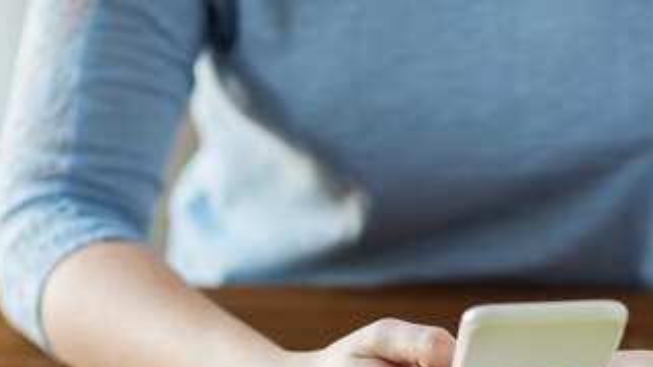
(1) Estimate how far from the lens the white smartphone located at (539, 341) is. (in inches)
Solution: The white smartphone located at (539, 341) appears at a camera distance of 40.5 in.
